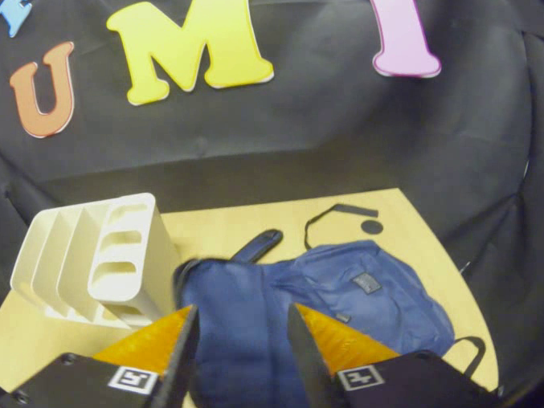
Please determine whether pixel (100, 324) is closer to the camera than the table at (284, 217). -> yes
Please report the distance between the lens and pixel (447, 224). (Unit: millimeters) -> approximately 694 millimeters
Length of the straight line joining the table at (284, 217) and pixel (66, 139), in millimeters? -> approximately 682 millimeters
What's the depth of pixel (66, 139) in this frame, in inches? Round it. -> approximately 23 inches
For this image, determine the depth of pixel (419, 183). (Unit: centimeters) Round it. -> approximately 65 centimeters
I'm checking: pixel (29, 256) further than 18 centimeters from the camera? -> yes
